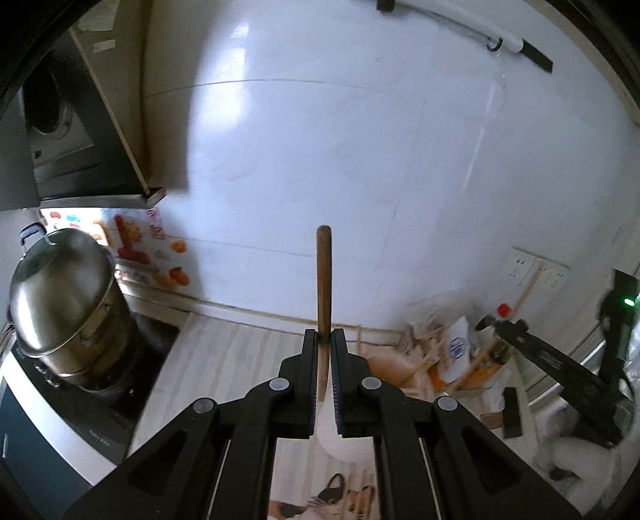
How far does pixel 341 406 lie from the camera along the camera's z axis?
7.1cm

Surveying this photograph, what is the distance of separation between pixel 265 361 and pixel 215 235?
29.5 centimetres

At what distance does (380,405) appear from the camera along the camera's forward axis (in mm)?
67

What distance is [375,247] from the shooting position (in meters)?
0.425

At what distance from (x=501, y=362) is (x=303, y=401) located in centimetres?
51.8

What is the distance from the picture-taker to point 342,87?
0.850ft

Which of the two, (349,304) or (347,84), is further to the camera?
(349,304)

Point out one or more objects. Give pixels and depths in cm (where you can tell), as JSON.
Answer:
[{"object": "stove", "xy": [60, 404]}, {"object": "wooden-handled utensil", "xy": [324, 275]}, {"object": "white tiled wall", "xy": [340, 140], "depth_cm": 31.1}]

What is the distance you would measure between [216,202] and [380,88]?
0.323m

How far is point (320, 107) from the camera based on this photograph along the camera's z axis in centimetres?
28.1

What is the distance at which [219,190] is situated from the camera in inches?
14.84

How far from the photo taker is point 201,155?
33.4cm

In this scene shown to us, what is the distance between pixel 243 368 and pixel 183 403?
0.535 ft

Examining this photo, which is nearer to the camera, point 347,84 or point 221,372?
point 347,84

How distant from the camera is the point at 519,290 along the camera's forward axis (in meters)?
0.449

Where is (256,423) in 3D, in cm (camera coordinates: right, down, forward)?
(-1.9, 4.3, 5.7)

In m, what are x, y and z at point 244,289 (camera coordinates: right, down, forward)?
(-0.174, 0.040, 0.526)

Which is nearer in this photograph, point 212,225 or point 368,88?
point 368,88
